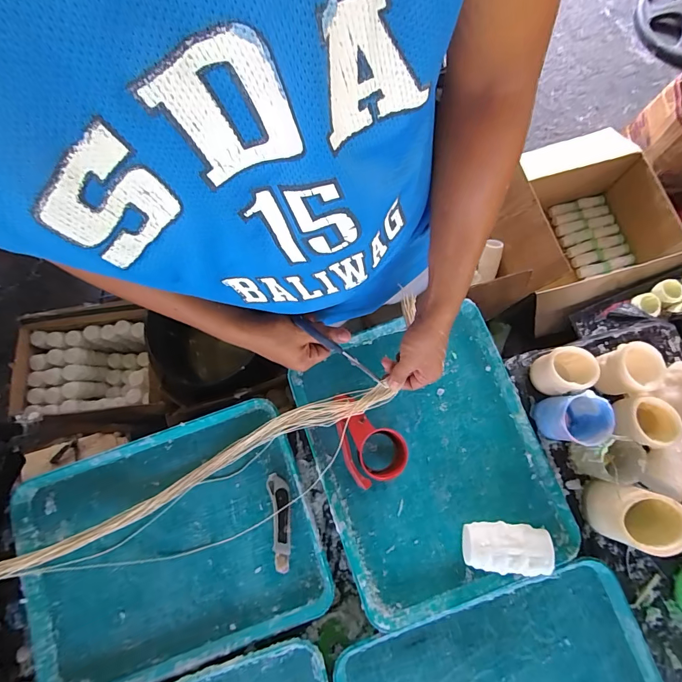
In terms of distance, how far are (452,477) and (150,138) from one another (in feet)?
1.91

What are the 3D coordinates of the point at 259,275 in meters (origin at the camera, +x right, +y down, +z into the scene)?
(-0.074, -0.060, 0.360)

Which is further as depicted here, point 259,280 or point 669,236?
point 669,236

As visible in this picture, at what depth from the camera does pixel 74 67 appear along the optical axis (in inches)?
7.46

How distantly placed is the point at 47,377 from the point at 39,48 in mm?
1276

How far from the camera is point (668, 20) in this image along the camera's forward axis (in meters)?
1.46

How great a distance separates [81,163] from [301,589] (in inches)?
24.04

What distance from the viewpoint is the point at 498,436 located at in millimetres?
608

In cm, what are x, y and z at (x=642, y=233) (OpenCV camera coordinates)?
(99.7, -35.4, 120.7)

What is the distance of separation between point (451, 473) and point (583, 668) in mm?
326

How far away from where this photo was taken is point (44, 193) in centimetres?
22.5

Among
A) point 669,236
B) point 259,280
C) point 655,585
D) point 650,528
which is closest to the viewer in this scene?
point 259,280

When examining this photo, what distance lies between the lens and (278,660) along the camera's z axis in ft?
1.84

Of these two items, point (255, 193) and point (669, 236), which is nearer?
point (255, 193)

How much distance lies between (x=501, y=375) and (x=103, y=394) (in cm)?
120.0

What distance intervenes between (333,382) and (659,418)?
0.50 m

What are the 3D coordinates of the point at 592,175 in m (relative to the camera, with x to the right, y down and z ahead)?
(0.891, -0.584, 1.309)

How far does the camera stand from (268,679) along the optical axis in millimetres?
557

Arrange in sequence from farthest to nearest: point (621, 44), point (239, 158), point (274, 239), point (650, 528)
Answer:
point (621, 44), point (650, 528), point (274, 239), point (239, 158)

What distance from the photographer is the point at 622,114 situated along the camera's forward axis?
1.40 meters

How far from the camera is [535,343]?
1165 mm

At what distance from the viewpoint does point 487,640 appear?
0.55 metres

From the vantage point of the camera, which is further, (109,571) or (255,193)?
(109,571)
